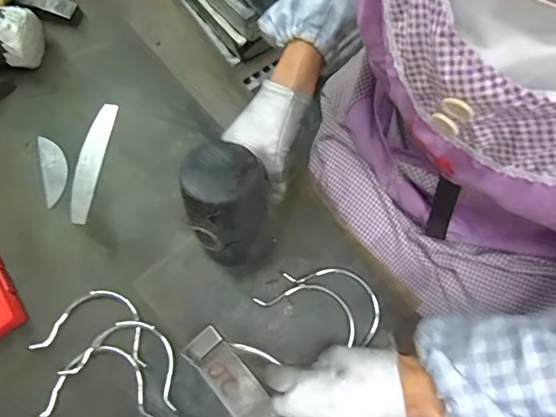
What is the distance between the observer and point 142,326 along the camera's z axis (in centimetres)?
47.3

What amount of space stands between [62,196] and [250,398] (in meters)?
0.327

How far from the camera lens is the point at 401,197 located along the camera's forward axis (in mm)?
528

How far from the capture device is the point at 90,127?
567 millimetres

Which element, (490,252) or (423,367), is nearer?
(423,367)

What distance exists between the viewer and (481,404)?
0.321 m

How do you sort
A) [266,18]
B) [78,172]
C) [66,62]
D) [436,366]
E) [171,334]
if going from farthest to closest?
1. [66,62]
2. [78,172]
3. [171,334]
4. [266,18]
5. [436,366]

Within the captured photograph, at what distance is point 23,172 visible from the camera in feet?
1.849

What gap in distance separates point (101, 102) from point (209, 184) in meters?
0.311

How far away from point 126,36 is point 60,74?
0.102 m

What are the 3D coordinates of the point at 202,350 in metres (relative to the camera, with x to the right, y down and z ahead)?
(-0.077, 0.144, 0.445)

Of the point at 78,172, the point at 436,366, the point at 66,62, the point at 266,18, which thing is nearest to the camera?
the point at 436,366

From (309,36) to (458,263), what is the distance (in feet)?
1.052

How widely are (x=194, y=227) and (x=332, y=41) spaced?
21.4 cm

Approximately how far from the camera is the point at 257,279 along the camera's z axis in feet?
1.569

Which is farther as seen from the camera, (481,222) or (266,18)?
(481,222)

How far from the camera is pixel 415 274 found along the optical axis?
22.36 inches

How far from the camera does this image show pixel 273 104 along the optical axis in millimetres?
403

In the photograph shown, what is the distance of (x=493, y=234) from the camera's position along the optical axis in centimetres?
50.4

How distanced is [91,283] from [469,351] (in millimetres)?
393

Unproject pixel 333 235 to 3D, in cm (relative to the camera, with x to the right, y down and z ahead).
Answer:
(6.4, 3.1, 49.5)

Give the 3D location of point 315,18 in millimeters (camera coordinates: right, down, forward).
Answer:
(34, -171, 394)

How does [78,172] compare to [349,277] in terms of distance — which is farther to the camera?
[78,172]
